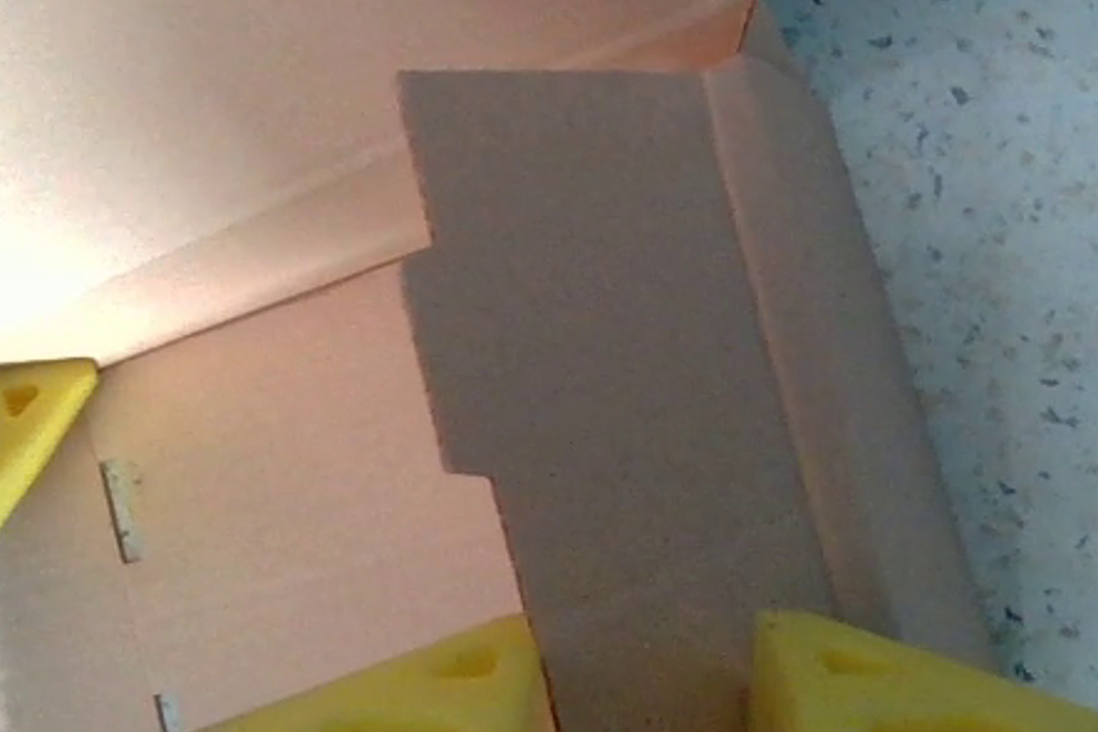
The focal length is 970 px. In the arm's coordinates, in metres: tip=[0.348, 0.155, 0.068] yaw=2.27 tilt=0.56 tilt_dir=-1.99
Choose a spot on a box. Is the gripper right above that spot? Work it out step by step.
Box: pixel (509, 328)
Spot straight below the gripper: (657, 661)
Error right in the picture ≈ -0.008 m
Error up in the picture ≈ 0.032 m
Picture right, in the arm's axes = (cos(yaw), sin(yaw)) = (cos(2.27), sin(2.27)) = (-0.644, 0.765)
Picture up, in the arm's axes = (-sin(yaw), cos(yaw)) = (-0.765, -0.644)
Move = error right × picture right + error up × picture up = -0.008 × (-0.644, 0.765) + 0.032 × (-0.765, -0.644) = (-0.019, -0.027) m
Target = tip + move = (0.348, 0.155) + (-0.019, -0.027) = (0.329, 0.128) m
Distance to move = √((-0.019)² + (-0.027)²) = 0.033 m
Lined up (within 0.02 m)? 0.033 ≥ 0.02, so no
